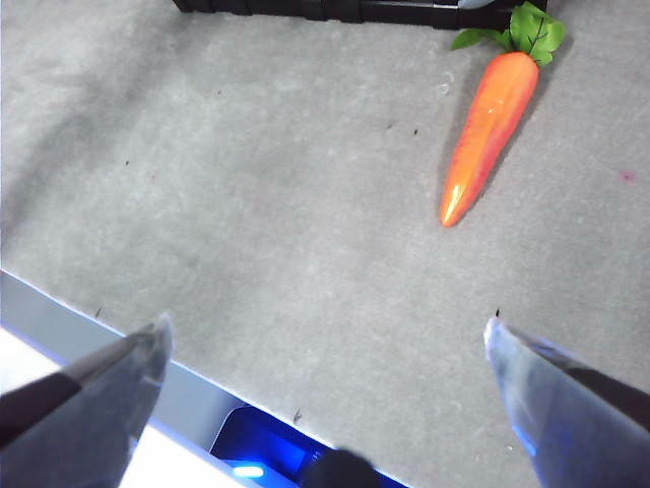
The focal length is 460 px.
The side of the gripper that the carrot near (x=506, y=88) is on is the right.
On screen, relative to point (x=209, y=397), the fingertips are higher.
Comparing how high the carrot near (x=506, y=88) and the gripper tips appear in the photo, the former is higher.
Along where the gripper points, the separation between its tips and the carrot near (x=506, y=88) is 24.0 centimeters.
